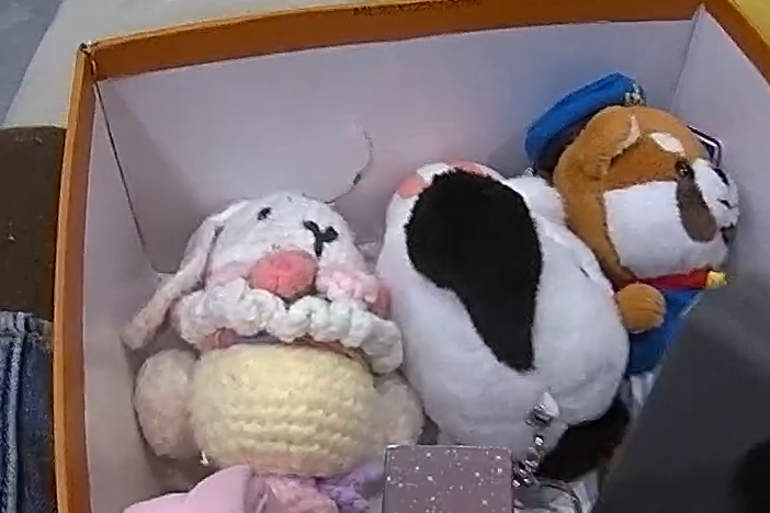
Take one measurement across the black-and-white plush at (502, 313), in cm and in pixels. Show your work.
Real size ≈ 6.7 cm
Edges: (455, 166), (534, 410)
Size in the image = √((534 − 455)² + (410 − 166)²) = 256 px
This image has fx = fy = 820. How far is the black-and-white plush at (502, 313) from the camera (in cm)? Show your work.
Distance = focal length × real size / size in the image = 820 × 6.7 / 256 = 21.5 cm
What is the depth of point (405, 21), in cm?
22.8
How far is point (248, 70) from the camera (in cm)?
22.7
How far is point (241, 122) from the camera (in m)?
0.24
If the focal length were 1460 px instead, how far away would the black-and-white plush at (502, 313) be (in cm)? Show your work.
Distance = focal length × real size / size in the image = 1460 × 6.7 / 256 = 38.2 cm
